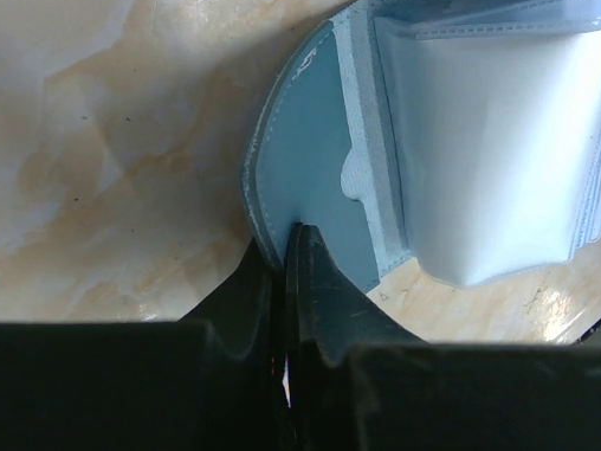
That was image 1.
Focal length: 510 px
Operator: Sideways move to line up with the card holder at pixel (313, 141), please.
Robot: 0.006 meters to the right.
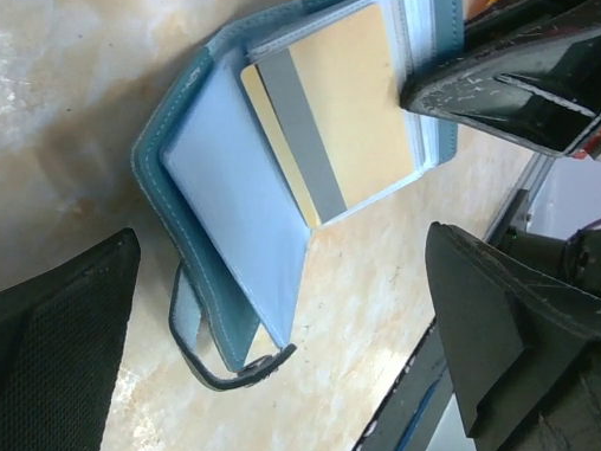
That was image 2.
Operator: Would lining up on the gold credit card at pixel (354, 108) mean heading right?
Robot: Yes.
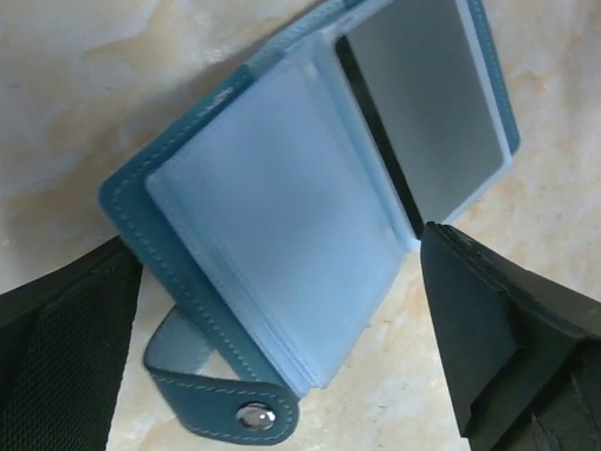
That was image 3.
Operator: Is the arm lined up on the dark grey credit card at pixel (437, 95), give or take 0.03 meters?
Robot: No.
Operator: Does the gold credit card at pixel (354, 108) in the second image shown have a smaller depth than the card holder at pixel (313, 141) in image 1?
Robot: No.
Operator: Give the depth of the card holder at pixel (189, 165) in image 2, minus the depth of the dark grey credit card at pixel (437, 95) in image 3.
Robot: -0.045 meters.
